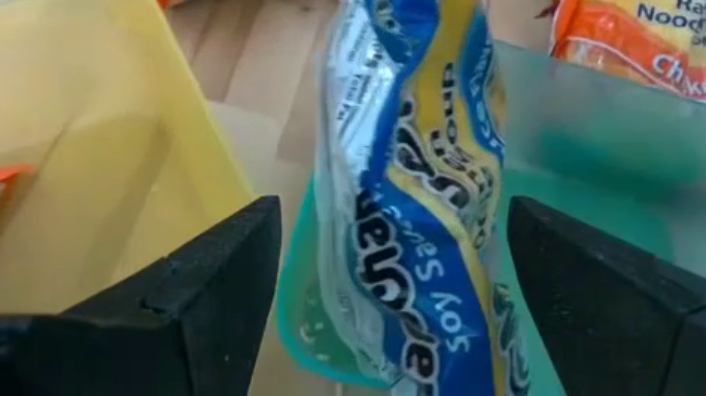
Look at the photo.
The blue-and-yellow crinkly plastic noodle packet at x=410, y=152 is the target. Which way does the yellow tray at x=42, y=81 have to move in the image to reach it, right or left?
right
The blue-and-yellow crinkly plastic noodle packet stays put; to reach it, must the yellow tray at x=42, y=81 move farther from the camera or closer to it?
closer
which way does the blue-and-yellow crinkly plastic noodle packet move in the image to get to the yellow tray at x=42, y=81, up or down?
up
